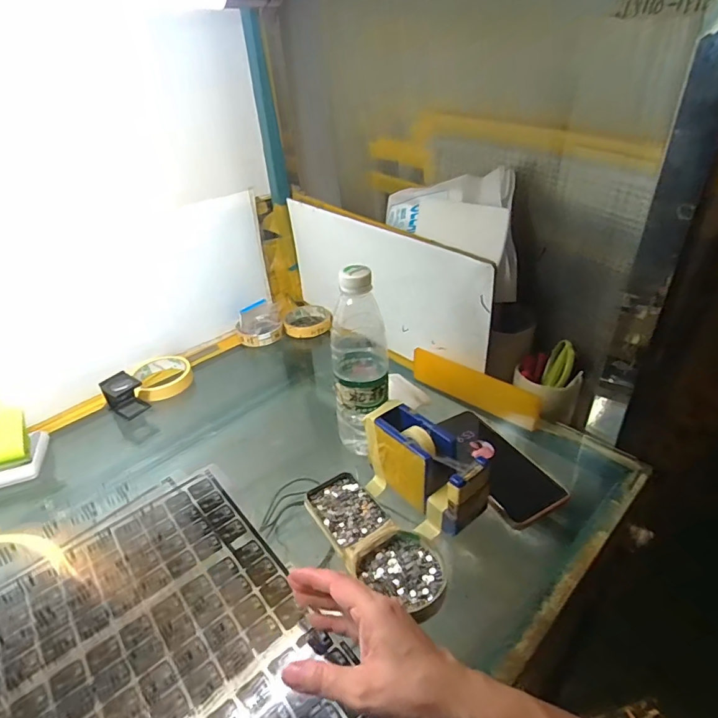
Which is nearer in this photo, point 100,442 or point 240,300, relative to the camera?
point 100,442

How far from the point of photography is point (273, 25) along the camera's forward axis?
768 millimetres

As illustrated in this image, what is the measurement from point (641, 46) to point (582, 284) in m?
0.253

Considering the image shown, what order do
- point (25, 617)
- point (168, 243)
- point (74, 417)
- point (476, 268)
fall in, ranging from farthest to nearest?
point (168, 243), point (74, 417), point (476, 268), point (25, 617)

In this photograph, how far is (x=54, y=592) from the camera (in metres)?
0.433

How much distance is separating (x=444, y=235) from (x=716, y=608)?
817 mm

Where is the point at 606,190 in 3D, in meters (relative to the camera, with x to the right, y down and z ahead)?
(0.282, -0.192, 0.523)

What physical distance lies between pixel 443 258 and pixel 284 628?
442 mm

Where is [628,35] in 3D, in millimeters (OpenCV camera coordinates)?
(275, -330, 468)

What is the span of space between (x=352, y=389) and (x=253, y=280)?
17.68 inches

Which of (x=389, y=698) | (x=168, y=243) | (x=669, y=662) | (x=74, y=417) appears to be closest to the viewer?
(x=389, y=698)

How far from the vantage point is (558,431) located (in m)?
0.587

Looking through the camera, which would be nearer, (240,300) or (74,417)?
(74,417)

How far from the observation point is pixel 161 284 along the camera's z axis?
0.870 meters

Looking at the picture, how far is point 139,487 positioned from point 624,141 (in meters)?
0.837

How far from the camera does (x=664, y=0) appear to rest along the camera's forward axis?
42.9 centimetres

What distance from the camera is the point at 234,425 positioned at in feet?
2.976

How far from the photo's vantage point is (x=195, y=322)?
0.905 metres

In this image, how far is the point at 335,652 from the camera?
37.3cm

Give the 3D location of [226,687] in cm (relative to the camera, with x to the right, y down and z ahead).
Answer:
(-10.3, 25.5, 35.6)

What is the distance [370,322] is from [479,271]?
0.515 feet

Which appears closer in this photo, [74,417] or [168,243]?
[74,417]

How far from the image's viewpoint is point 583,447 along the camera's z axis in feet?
1.845
